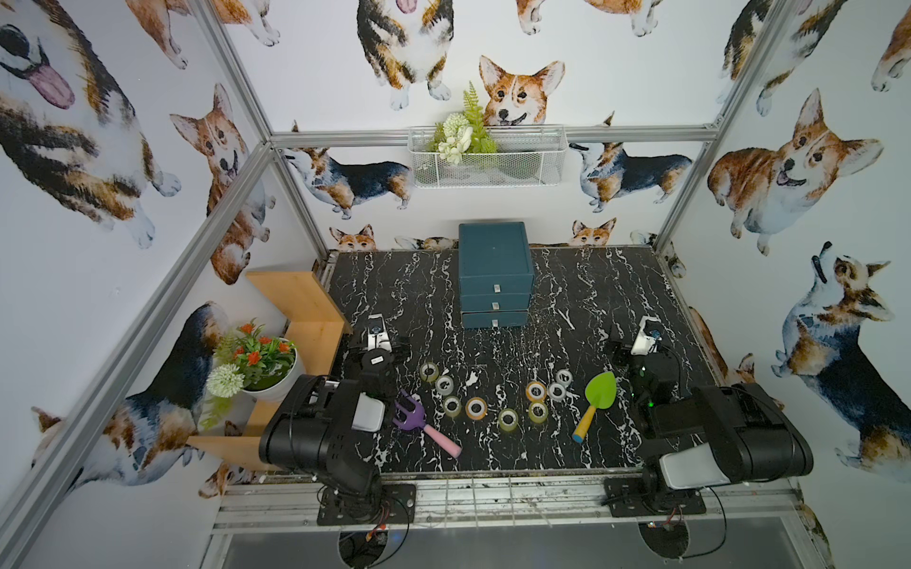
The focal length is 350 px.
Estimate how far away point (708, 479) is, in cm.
54.2
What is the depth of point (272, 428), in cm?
46.1
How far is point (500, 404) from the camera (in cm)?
89.3
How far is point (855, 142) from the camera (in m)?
0.637
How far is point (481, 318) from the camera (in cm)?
101.4
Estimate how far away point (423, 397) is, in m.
0.901
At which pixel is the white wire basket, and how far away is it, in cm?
(525, 157), 86.2 cm
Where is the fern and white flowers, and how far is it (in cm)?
(457, 134), 80.7 cm
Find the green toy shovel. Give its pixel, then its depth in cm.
(601, 391), 91.6 cm
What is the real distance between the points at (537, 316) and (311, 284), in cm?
62.0
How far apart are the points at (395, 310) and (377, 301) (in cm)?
6.7
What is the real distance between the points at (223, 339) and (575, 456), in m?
0.816
